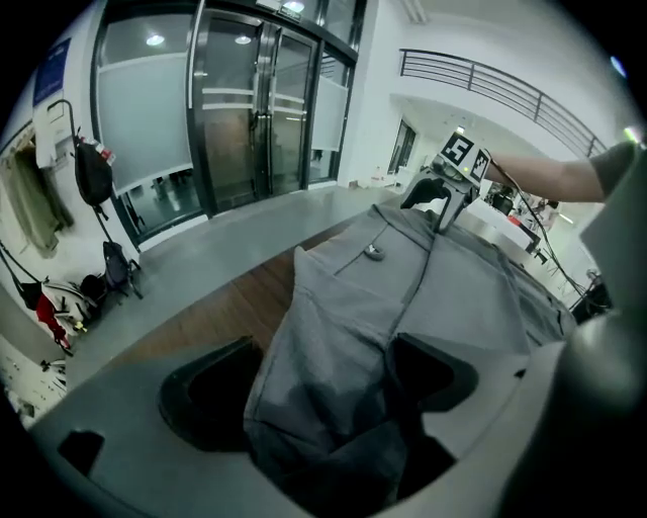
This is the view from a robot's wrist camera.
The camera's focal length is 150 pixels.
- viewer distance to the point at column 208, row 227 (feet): 4.8
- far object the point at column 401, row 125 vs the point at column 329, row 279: point at column 401, row 125
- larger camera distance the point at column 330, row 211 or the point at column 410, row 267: point at column 330, row 211
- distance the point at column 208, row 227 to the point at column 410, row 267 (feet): 6.4
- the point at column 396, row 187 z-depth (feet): 16.2
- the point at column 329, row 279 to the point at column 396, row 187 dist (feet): 19.9
